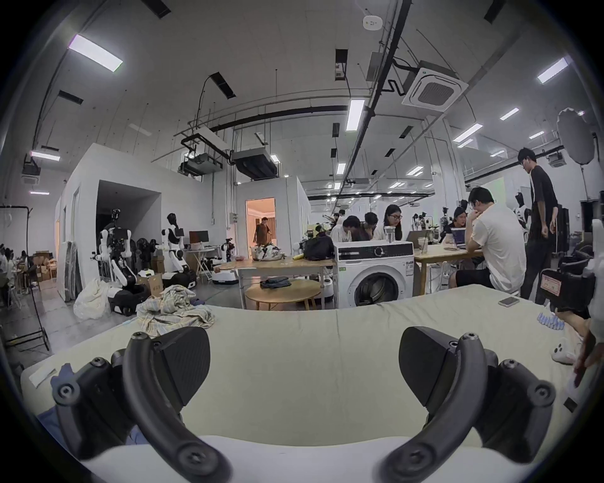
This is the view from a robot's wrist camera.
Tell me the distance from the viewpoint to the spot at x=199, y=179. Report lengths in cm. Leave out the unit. 557.9
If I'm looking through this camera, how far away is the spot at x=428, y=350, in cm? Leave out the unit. 6.7
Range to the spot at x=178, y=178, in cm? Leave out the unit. 433.4
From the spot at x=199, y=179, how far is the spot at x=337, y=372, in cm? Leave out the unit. 698.1
